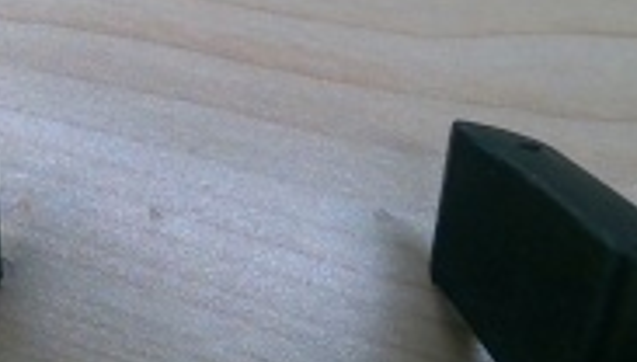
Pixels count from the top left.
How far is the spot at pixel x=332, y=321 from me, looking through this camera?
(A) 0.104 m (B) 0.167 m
A
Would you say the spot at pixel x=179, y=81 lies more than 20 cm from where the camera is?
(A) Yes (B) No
B
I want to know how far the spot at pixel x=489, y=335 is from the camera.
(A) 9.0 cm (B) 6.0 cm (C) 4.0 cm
A
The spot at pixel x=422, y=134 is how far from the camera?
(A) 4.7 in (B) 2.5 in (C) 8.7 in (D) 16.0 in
A
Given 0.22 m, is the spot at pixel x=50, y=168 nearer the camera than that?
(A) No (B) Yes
B
